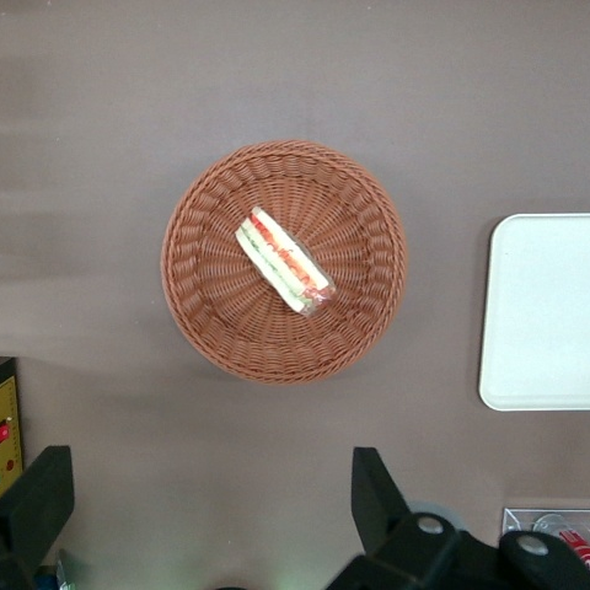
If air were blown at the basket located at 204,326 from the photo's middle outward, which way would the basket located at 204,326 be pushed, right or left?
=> Left.
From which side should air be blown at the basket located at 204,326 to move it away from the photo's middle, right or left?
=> Right.
